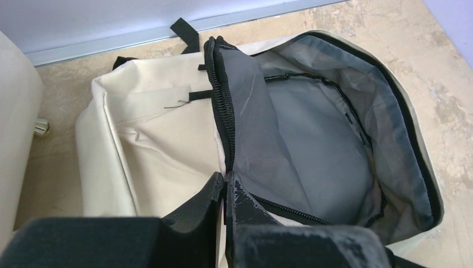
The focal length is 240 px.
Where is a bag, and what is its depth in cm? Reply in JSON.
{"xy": [293, 117], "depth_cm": 36.8}
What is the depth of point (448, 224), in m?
0.397
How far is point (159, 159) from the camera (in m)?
0.309
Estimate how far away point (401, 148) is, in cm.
29.4
